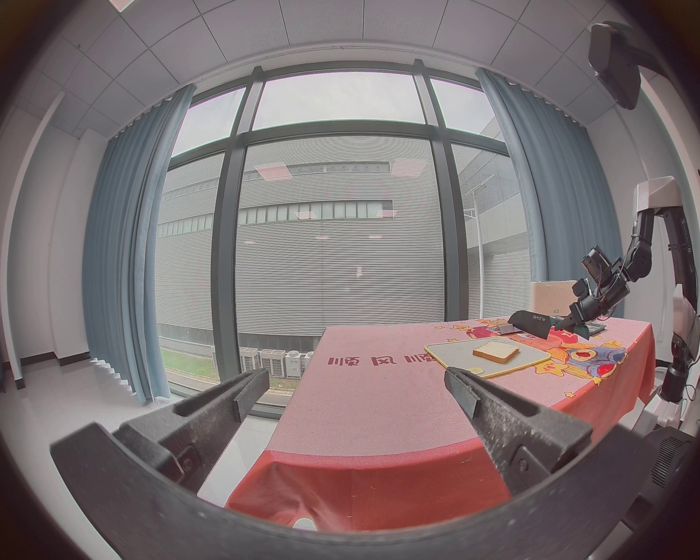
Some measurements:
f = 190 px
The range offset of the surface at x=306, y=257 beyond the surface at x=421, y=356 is 75.6 centimetres.
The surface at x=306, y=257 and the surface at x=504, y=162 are 172.6 centimetres apart.
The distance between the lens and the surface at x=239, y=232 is 115.9 centimetres.
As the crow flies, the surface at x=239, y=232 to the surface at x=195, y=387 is 125.2 centimetres.
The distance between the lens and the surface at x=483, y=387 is 6.9 centimetres.
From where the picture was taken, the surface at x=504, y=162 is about 110.0 centimetres away.
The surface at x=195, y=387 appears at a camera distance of 109.5 centimetres.
